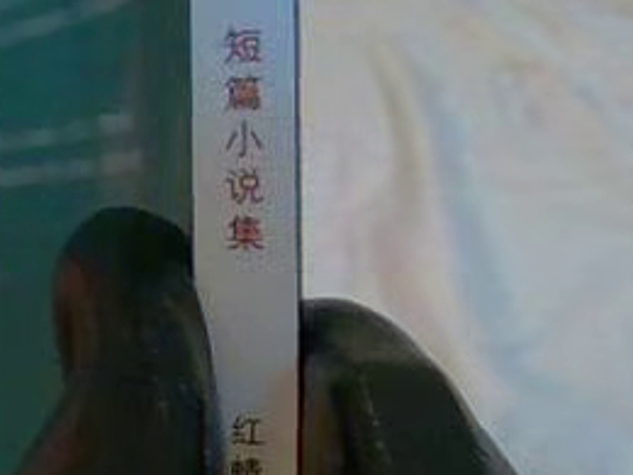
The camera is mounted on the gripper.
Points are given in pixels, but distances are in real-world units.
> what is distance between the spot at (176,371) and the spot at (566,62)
Close to 51.5 cm.
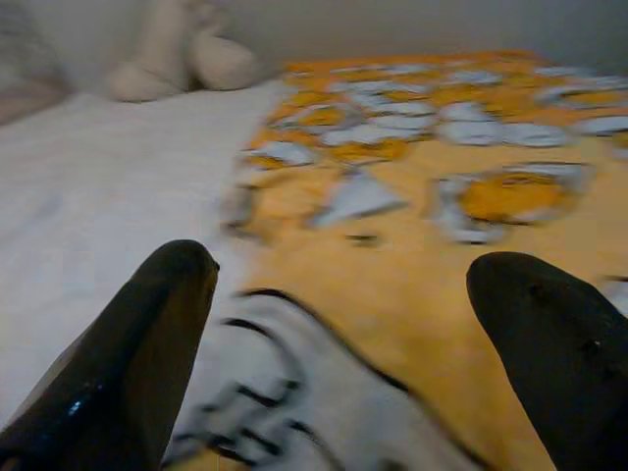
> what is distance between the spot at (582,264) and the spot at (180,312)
Close to 36.4 cm.
